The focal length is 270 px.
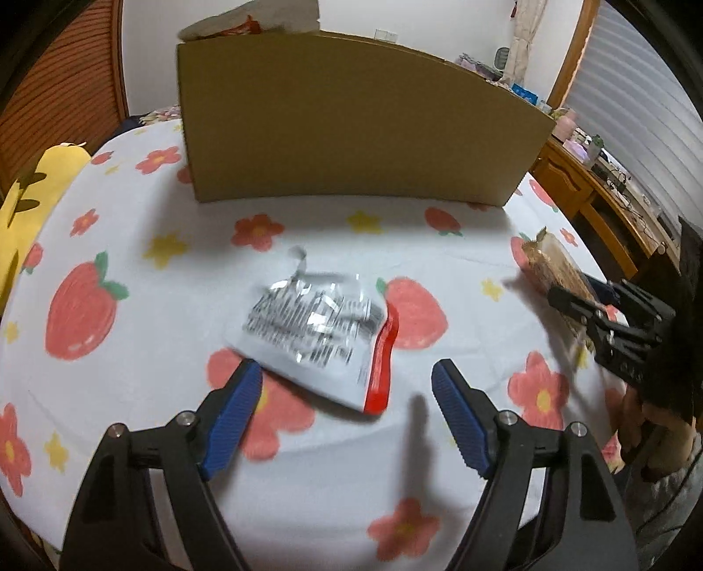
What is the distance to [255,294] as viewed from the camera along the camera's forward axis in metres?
0.141

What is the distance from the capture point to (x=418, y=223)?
20.4 cm

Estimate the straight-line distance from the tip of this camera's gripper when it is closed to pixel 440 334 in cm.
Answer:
5.6

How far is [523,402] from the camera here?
131 mm

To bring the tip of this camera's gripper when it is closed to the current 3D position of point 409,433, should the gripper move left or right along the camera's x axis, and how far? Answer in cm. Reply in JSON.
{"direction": "right", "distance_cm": 2.9}

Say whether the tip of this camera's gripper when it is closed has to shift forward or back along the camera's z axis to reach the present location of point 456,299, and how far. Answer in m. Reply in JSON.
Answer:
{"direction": "forward", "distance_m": 0.036}

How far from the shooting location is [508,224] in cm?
23.9

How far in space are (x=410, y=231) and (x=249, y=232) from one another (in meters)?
0.115

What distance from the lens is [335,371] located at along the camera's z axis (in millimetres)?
116

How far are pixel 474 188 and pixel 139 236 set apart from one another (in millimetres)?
289

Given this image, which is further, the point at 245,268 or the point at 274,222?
the point at 274,222

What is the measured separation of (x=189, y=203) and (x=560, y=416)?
312 mm

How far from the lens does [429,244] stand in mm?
191

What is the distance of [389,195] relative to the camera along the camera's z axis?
21.9 centimetres

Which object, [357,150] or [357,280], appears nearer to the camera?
[357,280]

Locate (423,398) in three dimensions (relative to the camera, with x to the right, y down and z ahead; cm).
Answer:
(3.7, 5.4, 12.5)

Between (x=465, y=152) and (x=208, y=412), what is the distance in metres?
0.241

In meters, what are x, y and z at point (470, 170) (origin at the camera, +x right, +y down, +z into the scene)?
(0.109, -0.108, 0.208)

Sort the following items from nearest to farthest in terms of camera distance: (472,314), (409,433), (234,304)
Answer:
1. (409,433)
2. (234,304)
3. (472,314)

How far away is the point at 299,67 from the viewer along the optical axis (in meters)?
0.111

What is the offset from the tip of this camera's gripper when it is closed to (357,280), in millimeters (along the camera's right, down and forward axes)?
(5, -41, 22)

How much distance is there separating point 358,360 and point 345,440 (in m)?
0.038

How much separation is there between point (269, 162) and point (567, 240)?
35.6 cm

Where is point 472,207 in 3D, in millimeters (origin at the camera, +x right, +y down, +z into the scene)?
(122, -82, 239)

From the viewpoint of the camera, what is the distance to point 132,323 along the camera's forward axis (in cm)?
11.3

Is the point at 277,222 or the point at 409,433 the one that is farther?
the point at 277,222

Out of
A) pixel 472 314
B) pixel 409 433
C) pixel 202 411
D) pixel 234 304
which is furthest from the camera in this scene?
pixel 472 314
